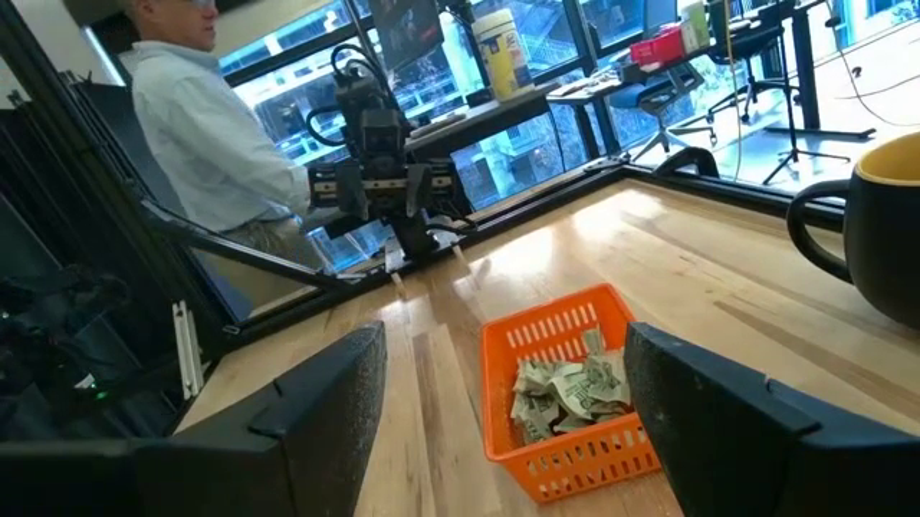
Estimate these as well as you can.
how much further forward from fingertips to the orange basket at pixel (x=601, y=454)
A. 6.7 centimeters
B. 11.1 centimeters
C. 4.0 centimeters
B
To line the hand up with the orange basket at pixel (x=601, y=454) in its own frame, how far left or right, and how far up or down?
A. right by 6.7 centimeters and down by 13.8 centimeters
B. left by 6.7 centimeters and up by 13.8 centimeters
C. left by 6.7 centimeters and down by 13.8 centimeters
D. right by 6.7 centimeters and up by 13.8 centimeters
A
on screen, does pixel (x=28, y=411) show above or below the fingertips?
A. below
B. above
A
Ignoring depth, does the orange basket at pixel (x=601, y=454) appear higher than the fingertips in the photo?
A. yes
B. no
B
